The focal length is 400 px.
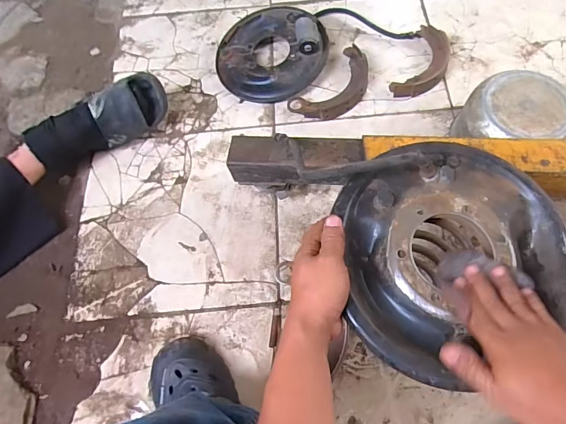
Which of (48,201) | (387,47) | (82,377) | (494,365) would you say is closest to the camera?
(494,365)

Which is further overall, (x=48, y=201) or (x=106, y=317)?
(x=48, y=201)

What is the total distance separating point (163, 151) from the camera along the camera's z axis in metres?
0.91

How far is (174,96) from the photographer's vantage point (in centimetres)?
97.1

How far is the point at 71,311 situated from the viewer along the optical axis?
0.79m

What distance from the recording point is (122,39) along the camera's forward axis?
41.83 inches

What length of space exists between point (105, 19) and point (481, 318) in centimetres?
114.1

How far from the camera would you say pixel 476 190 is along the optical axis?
0.44 meters

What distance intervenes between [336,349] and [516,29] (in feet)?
2.86

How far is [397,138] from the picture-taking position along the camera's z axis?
649 mm

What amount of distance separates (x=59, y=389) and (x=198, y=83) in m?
0.68

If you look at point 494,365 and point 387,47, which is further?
point 387,47

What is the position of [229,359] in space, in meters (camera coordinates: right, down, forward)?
(-0.090, 0.255, 0.706)

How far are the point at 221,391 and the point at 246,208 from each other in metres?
0.34

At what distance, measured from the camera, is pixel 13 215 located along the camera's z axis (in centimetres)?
82.1

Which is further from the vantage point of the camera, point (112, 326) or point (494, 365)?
point (112, 326)

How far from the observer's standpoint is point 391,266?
1.359 feet

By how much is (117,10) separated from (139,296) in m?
0.77

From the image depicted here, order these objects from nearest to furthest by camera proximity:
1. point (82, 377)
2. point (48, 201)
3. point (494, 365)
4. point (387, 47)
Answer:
point (494, 365) → point (82, 377) → point (48, 201) → point (387, 47)

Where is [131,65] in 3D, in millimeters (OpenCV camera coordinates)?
(-363, -359, 1027)

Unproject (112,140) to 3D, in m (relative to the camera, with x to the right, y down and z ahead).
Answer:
(-0.347, -0.150, 0.878)

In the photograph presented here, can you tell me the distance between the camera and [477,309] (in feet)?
1.22

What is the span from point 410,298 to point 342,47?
2.459ft
